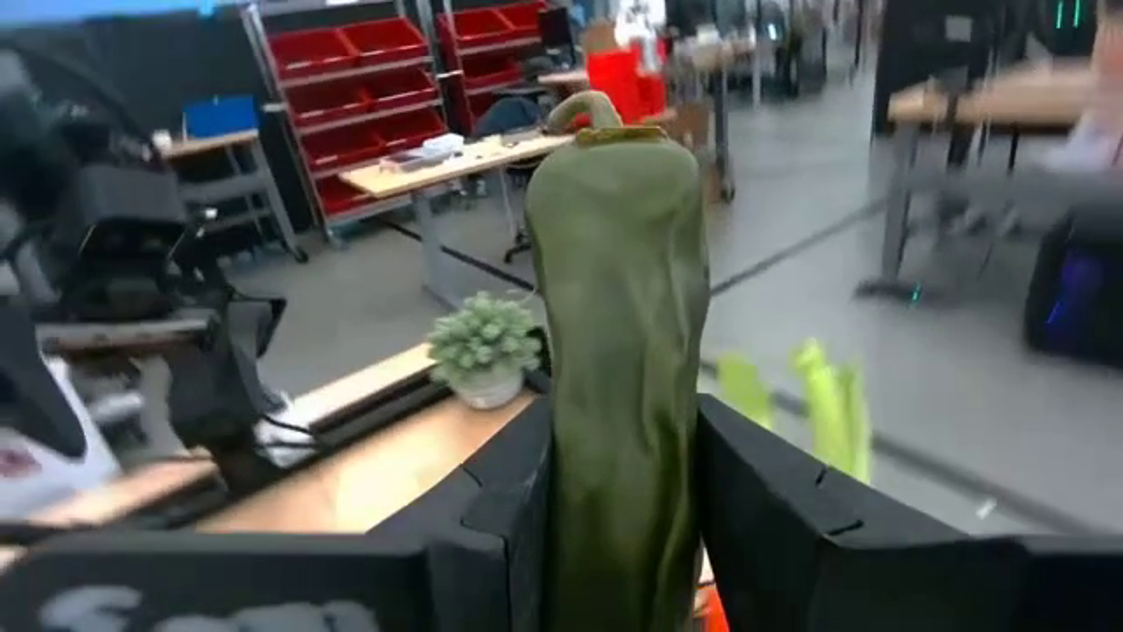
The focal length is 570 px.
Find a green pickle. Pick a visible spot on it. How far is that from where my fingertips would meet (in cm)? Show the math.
Where the fingertips would meet: pixel (618, 415), depth ≈ 10.9 cm
Green pickle: pixel (613, 334), depth ≈ 9.1 cm
Forward = object depth − fingertip depth = 9.1 − 10.9 = -1.8 cm
Right of the fingertips ≈ -0.3 cm
Down from the fingertips ≈ -1.6 cm
Distance = √(forward² + right² + down²) = √((-1.8)² + (-0.3)² + (-1.6)²) = 2.4 cm
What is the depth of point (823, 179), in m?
3.991
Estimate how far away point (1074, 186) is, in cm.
203.9
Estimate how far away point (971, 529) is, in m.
1.448
